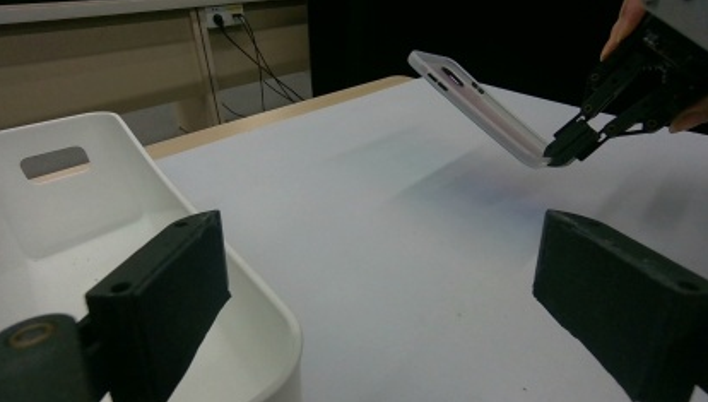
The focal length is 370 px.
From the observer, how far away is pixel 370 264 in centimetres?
28.8

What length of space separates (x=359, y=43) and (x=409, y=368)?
145.8 centimetres

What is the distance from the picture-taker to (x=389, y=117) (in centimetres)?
52.0

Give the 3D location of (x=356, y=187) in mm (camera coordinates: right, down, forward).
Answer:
(3, -14, 385)

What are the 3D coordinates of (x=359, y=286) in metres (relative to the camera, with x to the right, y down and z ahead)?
(0.004, 0.062, 0.271)

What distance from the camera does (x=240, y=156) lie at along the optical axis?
0.518 meters

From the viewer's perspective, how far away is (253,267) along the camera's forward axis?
0.313m

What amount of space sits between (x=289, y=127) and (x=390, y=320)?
15.63 inches

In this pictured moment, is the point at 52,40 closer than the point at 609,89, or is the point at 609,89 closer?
the point at 609,89

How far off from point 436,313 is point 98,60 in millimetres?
1175

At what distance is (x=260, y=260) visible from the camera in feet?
1.048

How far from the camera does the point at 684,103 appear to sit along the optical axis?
0.832ft

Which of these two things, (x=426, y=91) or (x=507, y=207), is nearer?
(x=507, y=207)

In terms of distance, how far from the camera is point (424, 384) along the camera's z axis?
20.2 cm

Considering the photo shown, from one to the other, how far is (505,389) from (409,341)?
0.058m

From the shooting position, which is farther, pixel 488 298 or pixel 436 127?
pixel 436 127

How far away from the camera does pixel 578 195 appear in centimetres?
31.6

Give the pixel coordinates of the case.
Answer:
(481,108)
